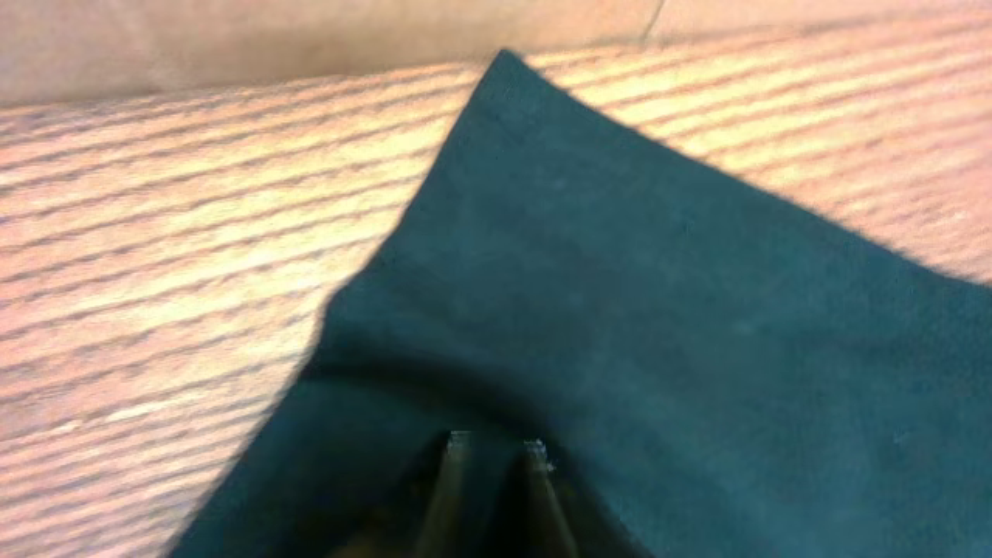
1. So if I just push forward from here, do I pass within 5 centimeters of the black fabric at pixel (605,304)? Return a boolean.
true
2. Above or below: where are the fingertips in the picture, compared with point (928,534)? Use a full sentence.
The fingertips appear above point (928,534) in the picture.
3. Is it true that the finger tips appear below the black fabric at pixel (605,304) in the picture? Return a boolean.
True.
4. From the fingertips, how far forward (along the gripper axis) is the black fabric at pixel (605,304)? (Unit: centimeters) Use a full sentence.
The axial distance from the jaws to the black fabric at pixel (605,304) is 2.7 centimeters.
